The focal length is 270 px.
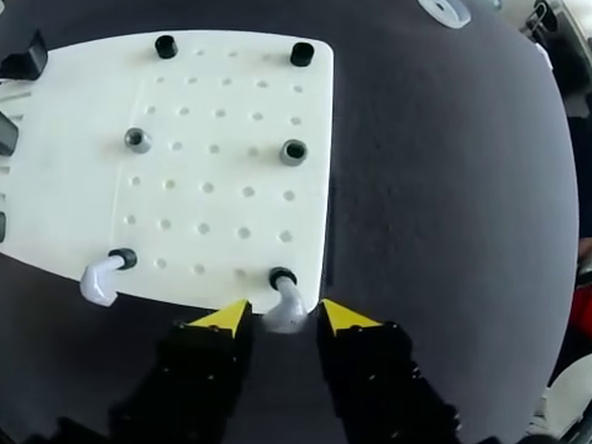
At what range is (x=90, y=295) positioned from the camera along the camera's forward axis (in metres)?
0.083

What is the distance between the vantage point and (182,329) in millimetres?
77

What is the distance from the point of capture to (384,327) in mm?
83

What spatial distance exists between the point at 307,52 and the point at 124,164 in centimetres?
11.7

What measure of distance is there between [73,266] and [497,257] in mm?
288

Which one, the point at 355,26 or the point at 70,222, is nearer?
the point at 70,222

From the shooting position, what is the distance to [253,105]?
5.16 inches

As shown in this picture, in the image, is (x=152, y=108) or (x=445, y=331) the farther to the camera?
(x=445, y=331)

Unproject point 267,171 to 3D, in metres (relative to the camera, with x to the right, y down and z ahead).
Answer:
(-0.014, -0.025, 0.131)

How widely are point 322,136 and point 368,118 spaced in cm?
3.5

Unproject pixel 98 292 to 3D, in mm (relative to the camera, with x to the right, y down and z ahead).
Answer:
(-81, 31, 85)

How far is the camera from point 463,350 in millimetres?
155

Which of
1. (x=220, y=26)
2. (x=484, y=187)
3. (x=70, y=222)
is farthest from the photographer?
(x=484, y=187)

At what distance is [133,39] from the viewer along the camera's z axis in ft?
0.389

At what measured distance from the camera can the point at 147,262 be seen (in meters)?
0.119

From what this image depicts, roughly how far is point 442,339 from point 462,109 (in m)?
0.170

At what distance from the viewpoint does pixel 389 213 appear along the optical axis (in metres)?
0.147

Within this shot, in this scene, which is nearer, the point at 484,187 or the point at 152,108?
the point at 152,108

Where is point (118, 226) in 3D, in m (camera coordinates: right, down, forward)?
(-0.093, 0.003, 0.117)

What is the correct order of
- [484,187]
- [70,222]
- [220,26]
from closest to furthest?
[70,222] → [220,26] → [484,187]

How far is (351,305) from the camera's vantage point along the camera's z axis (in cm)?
14.1

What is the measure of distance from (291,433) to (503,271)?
197mm

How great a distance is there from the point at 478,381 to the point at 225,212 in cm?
24.5
